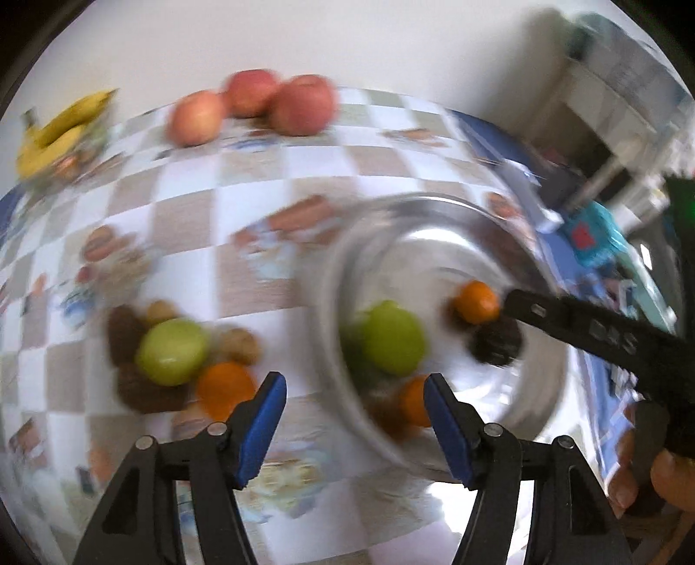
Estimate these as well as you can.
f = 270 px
Work out how far pixel (339, 479) is from the camera's viewpoint. Reply in plain English. I'd estimate 149 millimeters.
From where the camera is, is pixel (347, 201) the more distant one compared to pixel (568, 204)? (yes/no) No.
Please report the distance between the lens and pixel (147, 426). Reply in plain English. I'd estimate 131 millimeters.
Give the depth of pixel (319, 448) relative to the camera. Reply in plain English. 155 millimeters from the camera.
Distance of pixel (319, 448) relative to pixel (347, 201)? Reply in plain English. Approximately 199 millimeters.
Range to pixel (425, 255)? Reply in plain English. About 227 millimeters from the camera.
At what distance from the camera does pixel (493, 362) appear? Reply in plain English. 189 millimeters or so.
